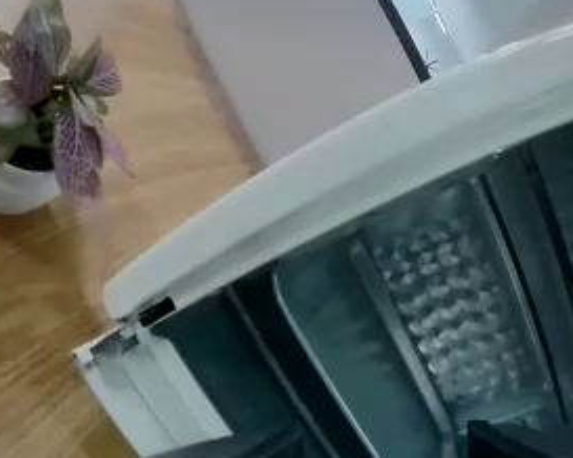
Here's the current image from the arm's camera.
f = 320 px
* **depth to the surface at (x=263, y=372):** 0.198 metres
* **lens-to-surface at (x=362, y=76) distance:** 0.382 metres
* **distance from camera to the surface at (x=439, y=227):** 0.311 metres
